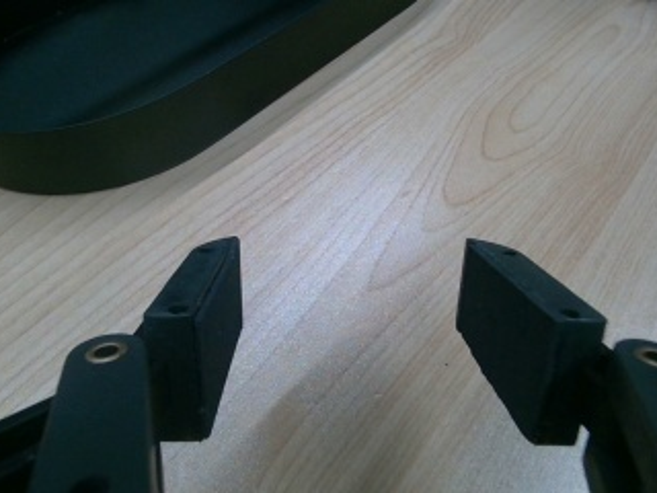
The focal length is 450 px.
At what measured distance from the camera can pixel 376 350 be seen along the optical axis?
0.13 metres

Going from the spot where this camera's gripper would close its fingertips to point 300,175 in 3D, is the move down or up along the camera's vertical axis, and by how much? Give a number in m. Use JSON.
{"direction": "up", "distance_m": 0.035}

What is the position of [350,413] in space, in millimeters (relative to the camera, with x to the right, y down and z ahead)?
(6, 46, 121)

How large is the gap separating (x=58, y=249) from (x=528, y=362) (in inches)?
6.01

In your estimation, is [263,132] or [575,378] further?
[263,132]

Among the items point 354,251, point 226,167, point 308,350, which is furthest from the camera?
point 226,167

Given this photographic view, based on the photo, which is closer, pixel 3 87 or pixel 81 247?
pixel 81 247

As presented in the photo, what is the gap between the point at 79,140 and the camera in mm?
150

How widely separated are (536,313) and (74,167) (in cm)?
15.7

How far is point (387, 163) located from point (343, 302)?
6.4cm

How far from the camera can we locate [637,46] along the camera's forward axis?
0.715 feet

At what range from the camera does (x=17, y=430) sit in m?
0.06

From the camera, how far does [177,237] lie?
0.514 ft

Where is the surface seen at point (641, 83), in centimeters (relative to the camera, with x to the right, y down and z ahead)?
(13.8, -7.2, 20.1)

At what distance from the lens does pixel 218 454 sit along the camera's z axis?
0.379 feet

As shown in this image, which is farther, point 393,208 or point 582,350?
point 393,208

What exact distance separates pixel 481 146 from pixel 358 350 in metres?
0.10

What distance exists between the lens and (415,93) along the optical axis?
201 millimetres

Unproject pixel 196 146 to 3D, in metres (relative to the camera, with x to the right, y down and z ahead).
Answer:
(-0.053, -0.040, 0.177)

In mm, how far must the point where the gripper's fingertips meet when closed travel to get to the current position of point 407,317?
34

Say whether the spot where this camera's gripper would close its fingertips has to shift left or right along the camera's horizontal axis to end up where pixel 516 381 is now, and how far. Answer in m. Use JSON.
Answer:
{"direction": "right", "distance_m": 0.029}

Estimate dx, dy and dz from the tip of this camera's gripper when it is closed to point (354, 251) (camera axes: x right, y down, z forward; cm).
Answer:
(0.4, -0.6, 3.8)

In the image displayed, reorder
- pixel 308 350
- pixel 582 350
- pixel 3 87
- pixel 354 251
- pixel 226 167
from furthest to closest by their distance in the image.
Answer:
pixel 3 87, pixel 226 167, pixel 354 251, pixel 308 350, pixel 582 350

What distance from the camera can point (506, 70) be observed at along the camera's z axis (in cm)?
20.9

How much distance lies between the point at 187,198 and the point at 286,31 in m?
0.08

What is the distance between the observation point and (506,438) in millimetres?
118
